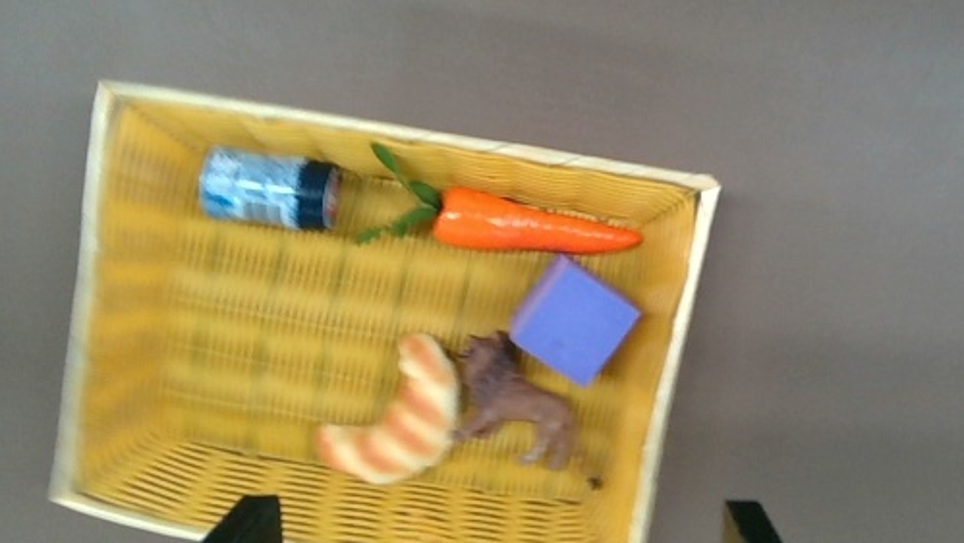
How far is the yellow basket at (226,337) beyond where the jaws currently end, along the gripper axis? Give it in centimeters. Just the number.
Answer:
37.4
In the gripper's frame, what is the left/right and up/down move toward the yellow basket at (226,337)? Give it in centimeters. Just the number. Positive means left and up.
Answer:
[22.6, -5.1]
